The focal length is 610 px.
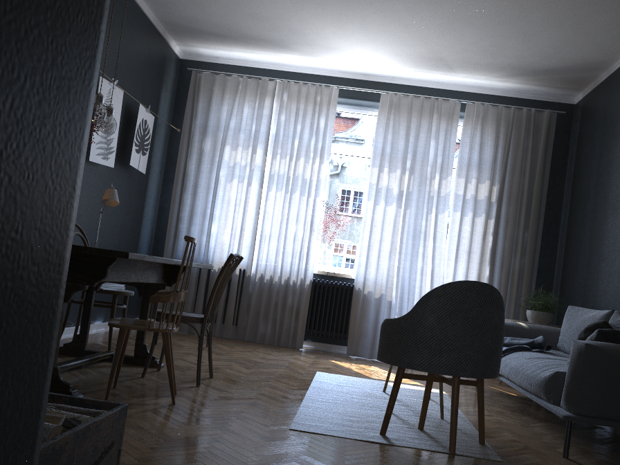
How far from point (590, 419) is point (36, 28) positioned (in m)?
3.00

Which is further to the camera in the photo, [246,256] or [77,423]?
[246,256]

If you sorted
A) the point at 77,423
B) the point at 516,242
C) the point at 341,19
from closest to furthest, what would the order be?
the point at 77,423 < the point at 341,19 < the point at 516,242

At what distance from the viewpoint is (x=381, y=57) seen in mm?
6118

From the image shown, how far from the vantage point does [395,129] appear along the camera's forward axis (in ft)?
21.0

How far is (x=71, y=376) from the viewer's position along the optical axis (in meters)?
3.42

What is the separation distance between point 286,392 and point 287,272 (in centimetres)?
267

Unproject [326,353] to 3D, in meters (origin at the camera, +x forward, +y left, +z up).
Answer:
(6.21, -0.17, -1.24)

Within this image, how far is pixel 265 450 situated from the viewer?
8.10ft

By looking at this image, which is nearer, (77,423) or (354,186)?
(77,423)

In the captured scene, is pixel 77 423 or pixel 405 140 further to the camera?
pixel 405 140

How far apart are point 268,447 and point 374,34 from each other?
4164 millimetres

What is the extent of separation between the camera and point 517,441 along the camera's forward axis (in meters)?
3.24

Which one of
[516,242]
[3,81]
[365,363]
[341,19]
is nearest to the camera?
[3,81]

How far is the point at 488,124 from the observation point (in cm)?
634

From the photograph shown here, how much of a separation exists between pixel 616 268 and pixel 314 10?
3.28 meters

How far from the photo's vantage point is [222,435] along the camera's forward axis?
2606 millimetres

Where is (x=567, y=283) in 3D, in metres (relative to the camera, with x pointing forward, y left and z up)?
(5.93, -2.52, -0.50)

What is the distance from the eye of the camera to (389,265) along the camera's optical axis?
6290 mm

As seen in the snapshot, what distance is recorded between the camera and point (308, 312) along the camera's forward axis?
6.36 m

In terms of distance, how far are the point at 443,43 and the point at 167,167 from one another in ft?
10.4

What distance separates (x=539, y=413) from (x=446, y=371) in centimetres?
184

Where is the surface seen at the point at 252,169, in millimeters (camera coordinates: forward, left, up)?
(6498, 599, 657)
